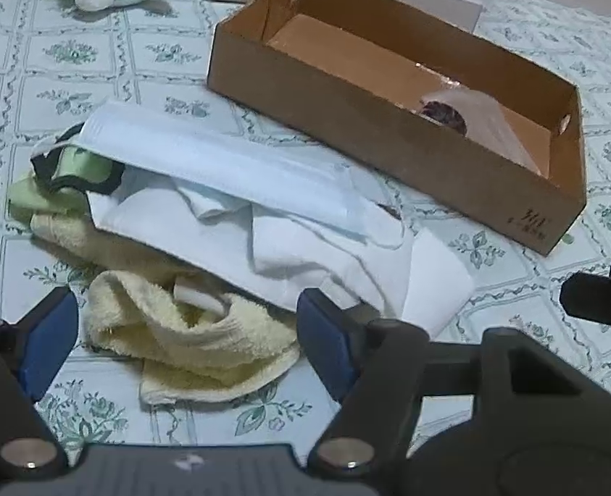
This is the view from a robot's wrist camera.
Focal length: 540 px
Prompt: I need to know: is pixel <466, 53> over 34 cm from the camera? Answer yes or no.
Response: yes

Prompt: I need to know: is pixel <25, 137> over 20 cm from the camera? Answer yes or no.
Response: yes

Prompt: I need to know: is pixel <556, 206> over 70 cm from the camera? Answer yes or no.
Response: no

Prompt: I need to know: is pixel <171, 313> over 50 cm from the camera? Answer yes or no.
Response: no

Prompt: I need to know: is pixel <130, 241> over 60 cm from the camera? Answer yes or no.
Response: no

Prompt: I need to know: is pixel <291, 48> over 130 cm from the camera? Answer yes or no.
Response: no

